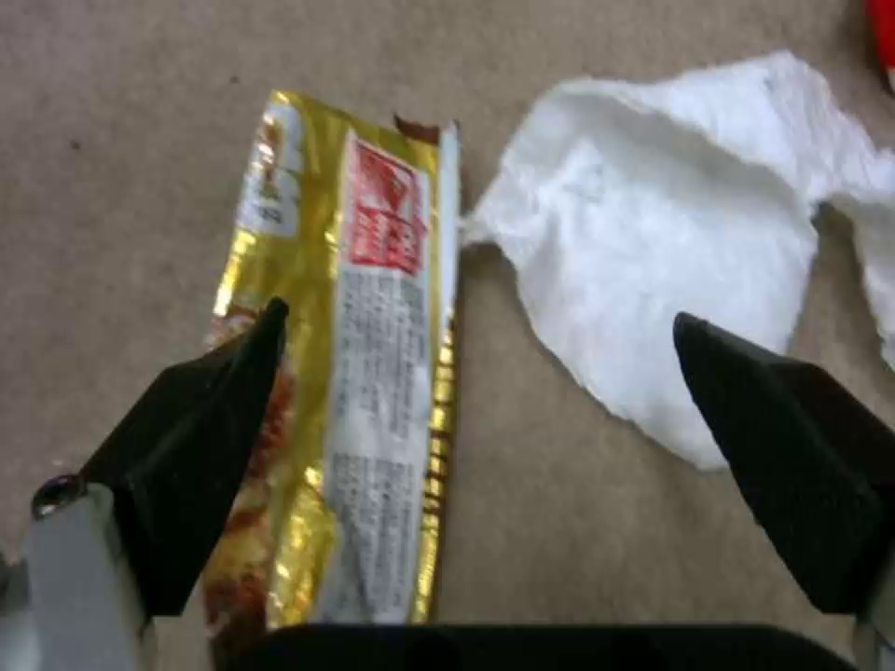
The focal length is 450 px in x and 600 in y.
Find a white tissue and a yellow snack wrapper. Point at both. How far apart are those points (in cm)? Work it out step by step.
White tissue: at (670, 242), depth ≈ 16.2 cm
Yellow snack wrapper: at (373, 372), depth ≈ 14.5 cm
Gap in the image plane ≈ 10.9 cm
Depth gap = 16.2 - 14.5 = 1.7 cm
Total distance = √(gap in the image plane² + depth gap²) = √(10.9² + 1.7²) = 11.0 cm
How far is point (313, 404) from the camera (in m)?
0.137
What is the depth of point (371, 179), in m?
0.155
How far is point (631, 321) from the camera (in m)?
0.155
